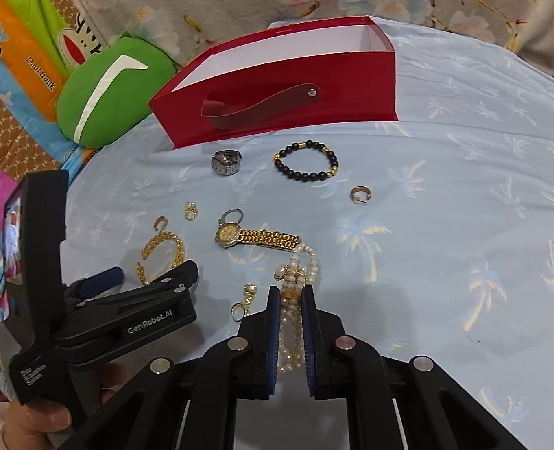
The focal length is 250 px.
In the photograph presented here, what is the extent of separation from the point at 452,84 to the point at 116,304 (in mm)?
499

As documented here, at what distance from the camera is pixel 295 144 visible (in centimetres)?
26.8

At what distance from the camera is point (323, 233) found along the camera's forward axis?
0.197 metres

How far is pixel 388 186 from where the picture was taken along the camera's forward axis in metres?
0.206

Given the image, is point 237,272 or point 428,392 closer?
point 428,392

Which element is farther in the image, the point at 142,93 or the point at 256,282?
the point at 142,93

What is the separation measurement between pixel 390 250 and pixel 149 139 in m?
0.475

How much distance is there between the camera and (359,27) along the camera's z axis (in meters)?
0.341

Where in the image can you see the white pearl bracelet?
(295, 285)

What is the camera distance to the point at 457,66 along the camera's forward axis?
0.311m

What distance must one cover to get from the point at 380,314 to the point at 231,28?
67.4 cm

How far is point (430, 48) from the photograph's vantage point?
34.2cm

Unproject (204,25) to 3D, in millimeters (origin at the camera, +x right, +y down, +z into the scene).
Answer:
(-191, -505, 469)

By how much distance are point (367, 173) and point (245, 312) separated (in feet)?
0.533

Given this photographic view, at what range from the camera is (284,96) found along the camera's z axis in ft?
0.844

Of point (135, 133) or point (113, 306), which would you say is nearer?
point (113, 306)

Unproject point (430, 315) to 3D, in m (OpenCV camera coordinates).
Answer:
(0.099, 0.059, 0.133)

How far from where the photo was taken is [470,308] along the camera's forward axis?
0.125 m
